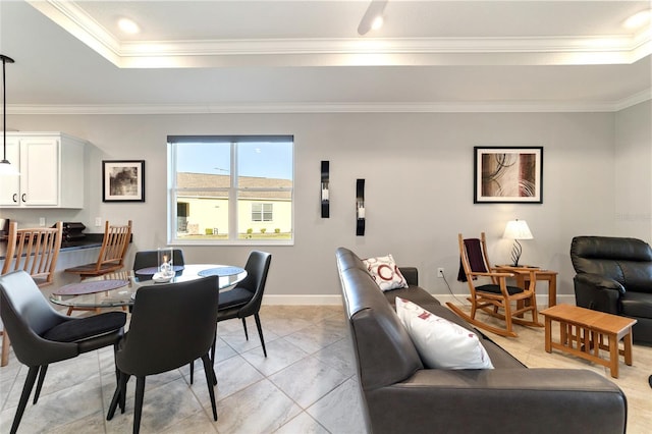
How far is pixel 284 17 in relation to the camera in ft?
6.77

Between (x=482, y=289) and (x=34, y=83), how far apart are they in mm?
5316

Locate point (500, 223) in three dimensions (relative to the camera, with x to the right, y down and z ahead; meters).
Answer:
(2.29, 0.09, 3.38)

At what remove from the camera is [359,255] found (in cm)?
340

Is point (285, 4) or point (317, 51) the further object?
point (317, 51)

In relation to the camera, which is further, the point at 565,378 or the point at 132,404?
the point at 132,404

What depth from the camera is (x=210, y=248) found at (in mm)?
3412

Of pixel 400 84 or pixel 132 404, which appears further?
pixel 400 84

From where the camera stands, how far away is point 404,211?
11.2 ft

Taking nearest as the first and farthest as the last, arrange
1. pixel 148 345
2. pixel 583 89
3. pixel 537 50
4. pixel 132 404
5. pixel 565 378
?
pixel 565 378 → pixel 148 345 → pixel 132 404 → pixel 537 50 → pixel 583 89

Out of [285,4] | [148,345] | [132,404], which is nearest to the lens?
[148,345]

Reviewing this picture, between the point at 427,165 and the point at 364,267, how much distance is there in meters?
1.98

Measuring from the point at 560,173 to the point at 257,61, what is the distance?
3.90 m

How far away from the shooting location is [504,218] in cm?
337

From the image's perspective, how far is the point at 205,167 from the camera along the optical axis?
11.6ft

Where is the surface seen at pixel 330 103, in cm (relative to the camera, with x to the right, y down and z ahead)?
(6, -145, 330)

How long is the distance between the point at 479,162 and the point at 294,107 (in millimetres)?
2493

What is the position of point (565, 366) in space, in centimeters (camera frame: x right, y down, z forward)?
(189, 117, 203)

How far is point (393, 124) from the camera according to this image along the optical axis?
133 inches

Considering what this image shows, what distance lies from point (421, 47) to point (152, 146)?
11.1ft

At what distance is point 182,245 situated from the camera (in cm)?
341

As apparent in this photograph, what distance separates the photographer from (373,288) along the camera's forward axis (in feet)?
4.30

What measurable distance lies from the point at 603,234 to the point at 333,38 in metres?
4.09
